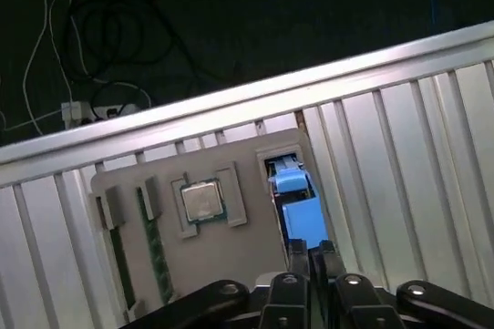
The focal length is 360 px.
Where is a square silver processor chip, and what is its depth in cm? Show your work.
Pixel: (201, 197)
Edge pixels: (198, 183), (207, 218)
Size in the image = √((207 - 198)² + (218 - 183)²) = 36 px
Actual size ≈ 3.3 cm
Distance = focal length · actual size / size in the image = 360 · 3.3 / 36 = 33.0 cm
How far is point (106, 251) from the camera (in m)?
0.344
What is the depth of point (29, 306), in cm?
34.2
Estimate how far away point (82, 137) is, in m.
0.342
